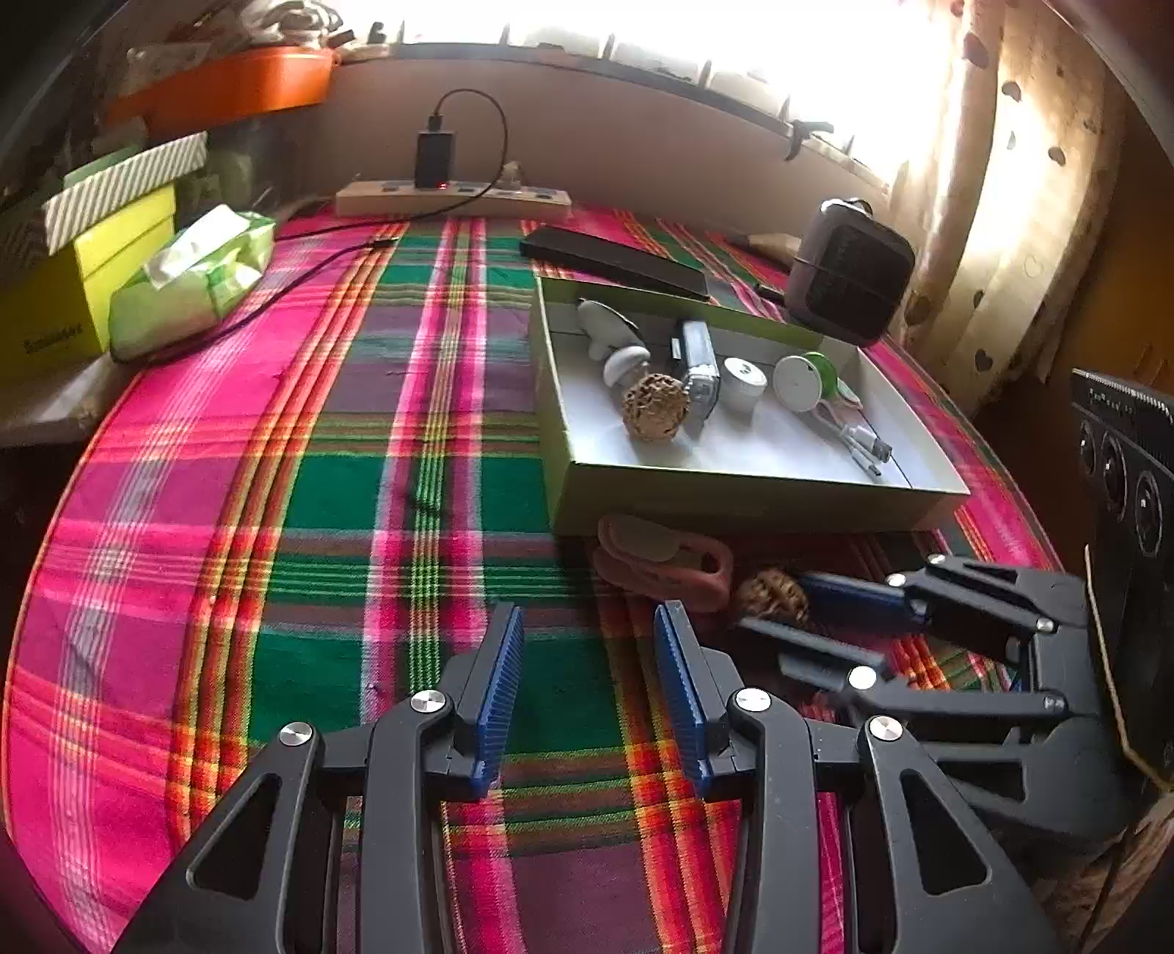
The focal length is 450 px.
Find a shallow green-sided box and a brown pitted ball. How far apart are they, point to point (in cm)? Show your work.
Shallow green-sided box: pixel (695, 485), depth ≈ 14.5 cm
Brown pitted ball: pixel (654, 402), depth ≈ 18.2 cm
Difference in the image plane ≈ 3.6 cm
Depth difference = 18.2 - 14.5 = 3.7 cm
Total distance = sqrt(difference in the image plane^2 + depth difference^2) = sqrt(3.6^2 + 3.7^2) = 5.2 cm
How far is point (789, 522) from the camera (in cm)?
17.4
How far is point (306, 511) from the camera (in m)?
0.143
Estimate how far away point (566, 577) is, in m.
0.152
